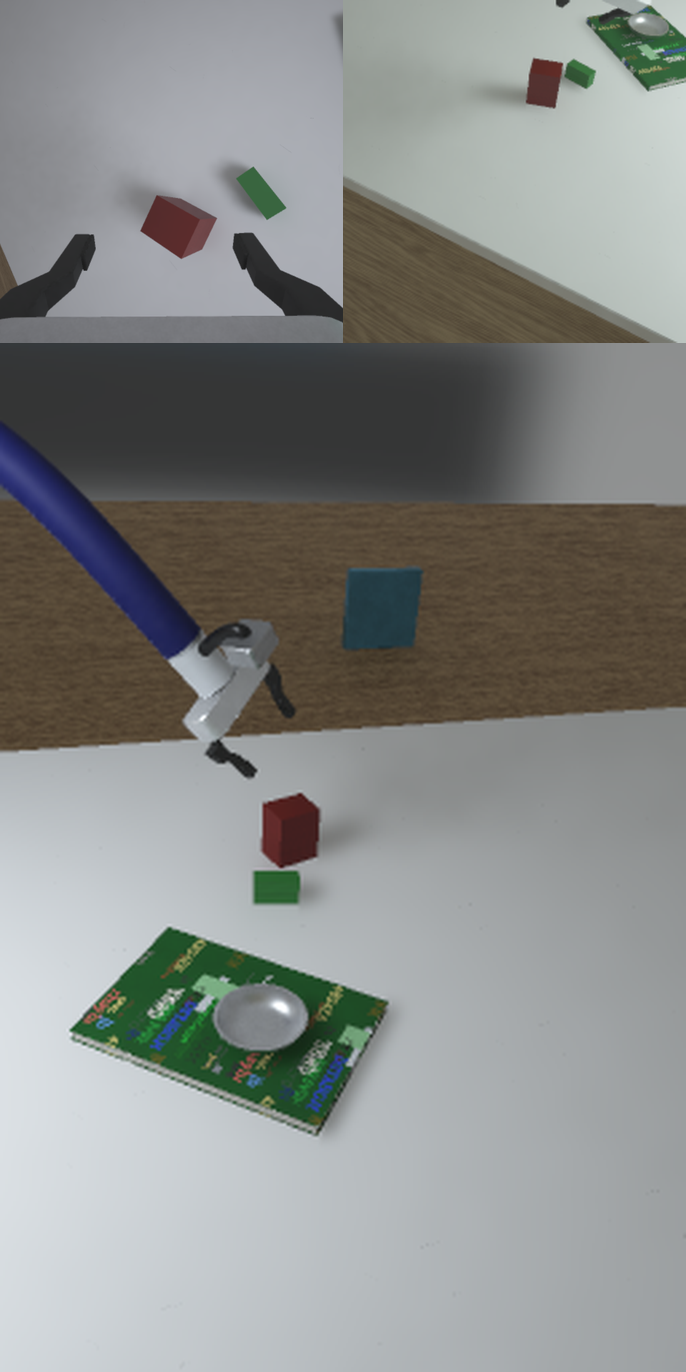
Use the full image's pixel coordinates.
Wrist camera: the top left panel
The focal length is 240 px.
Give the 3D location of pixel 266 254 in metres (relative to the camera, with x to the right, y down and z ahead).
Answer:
(0.045, 0.039, 0.114)

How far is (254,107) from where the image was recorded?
0.934ft

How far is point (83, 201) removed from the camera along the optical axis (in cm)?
37.3

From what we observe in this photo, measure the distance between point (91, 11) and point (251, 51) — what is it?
322 millimetres

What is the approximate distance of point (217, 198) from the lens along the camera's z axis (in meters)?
0.286

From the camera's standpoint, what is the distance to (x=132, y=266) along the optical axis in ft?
1.046

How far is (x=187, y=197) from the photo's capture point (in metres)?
0.302

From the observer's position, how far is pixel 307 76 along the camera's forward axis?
266 mm

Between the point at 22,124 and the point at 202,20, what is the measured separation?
395 millimetres

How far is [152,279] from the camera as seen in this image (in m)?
0.304

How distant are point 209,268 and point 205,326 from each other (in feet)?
0.748

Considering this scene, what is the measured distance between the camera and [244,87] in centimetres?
29.4

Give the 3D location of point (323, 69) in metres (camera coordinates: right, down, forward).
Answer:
(0.163, -0.109, 0.261)
